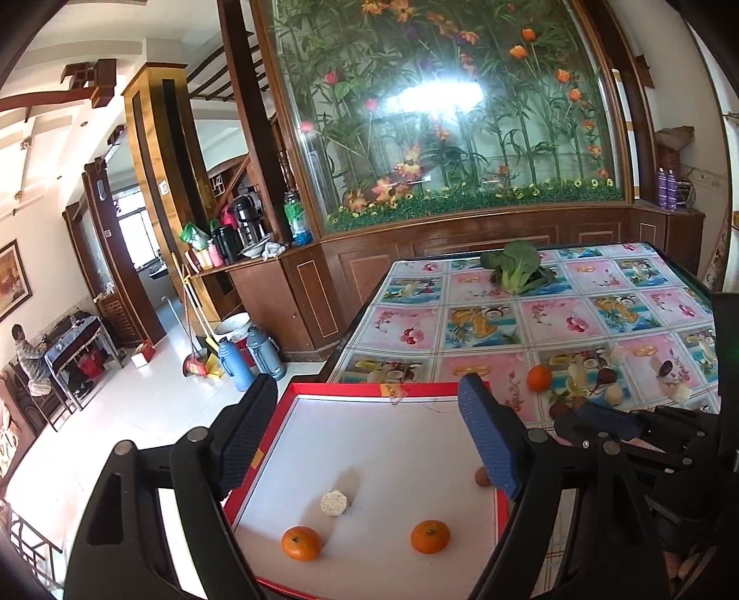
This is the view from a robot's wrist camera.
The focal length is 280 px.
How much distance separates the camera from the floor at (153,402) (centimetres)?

167.5 cm.

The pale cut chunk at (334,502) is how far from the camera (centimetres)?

21.5 cm.

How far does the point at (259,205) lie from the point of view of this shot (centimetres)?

171.1 cm.

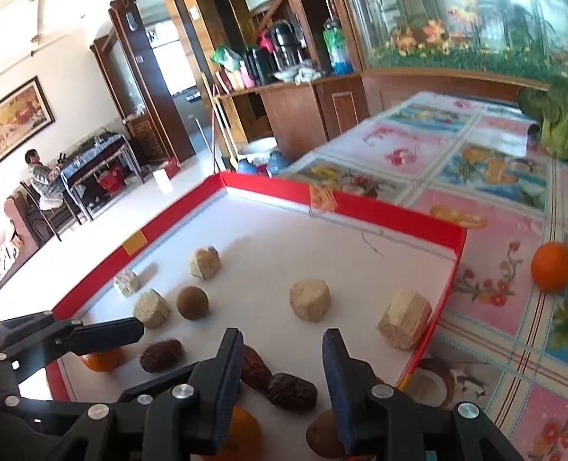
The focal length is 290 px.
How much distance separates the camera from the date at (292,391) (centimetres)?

12.1 cm.

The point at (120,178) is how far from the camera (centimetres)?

345.0 cm.

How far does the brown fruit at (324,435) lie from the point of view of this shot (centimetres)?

9.7 cm.

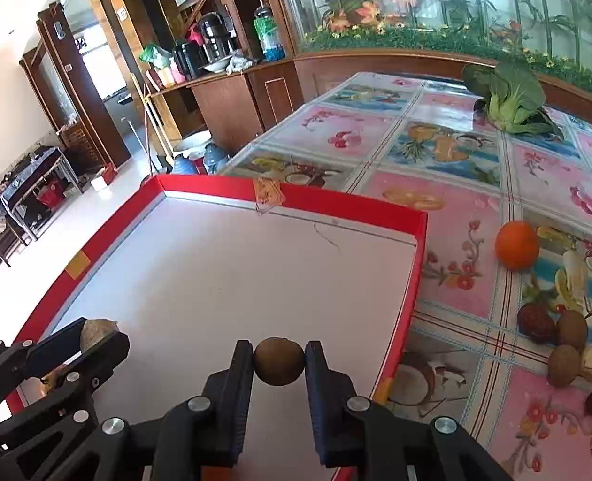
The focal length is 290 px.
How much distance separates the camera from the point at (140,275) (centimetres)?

20.7 cm.

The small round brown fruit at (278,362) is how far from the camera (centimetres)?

10.3 cm.

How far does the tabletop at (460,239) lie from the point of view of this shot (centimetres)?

18.6 cm.

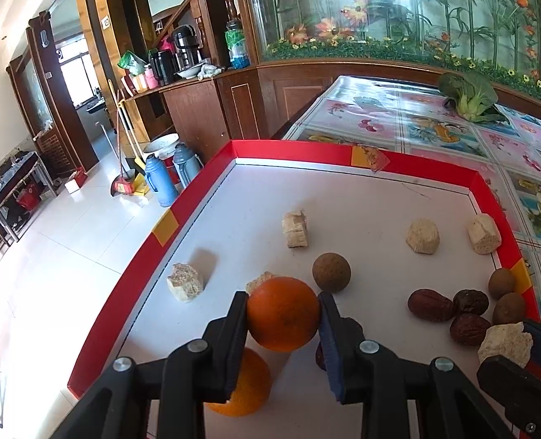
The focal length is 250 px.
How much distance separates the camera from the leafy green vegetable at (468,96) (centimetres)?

31.4 cm.

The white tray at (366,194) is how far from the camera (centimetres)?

20.8 cm.

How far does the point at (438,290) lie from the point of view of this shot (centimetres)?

13.1 cm.

